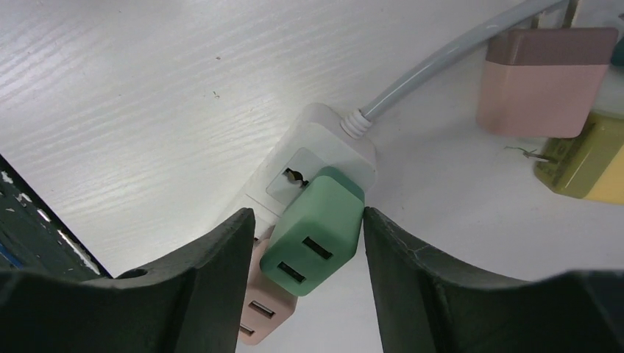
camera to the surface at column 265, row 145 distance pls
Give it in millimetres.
190 mm.

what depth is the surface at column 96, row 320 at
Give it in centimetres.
Roughly 4.6 cm.

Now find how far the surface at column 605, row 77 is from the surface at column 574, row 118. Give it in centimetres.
Somewhere around 3.8 cm.

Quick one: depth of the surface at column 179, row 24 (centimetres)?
Close to 16.3 cm.

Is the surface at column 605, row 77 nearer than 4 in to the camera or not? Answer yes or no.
No

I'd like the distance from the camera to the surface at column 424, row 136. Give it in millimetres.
178 mm.

